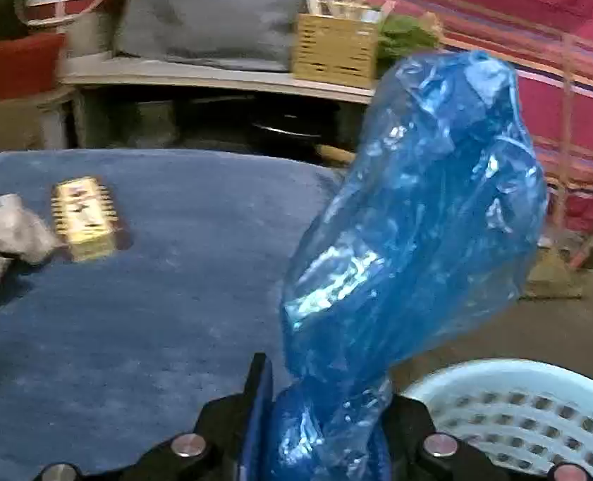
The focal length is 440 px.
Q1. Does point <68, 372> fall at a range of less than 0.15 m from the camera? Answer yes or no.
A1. no

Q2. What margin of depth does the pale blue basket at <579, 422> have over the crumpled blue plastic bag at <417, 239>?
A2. 0.189 m

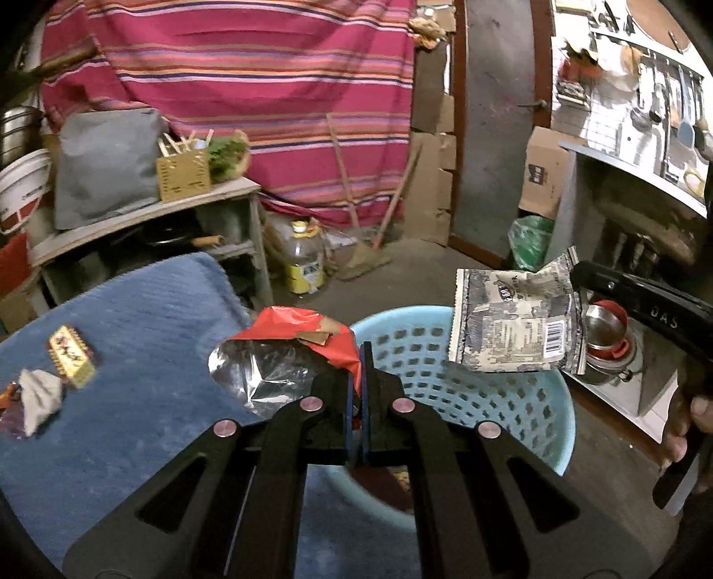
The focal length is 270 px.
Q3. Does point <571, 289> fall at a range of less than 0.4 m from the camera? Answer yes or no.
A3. yes

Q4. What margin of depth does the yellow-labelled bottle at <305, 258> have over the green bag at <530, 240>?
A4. 0.284 m

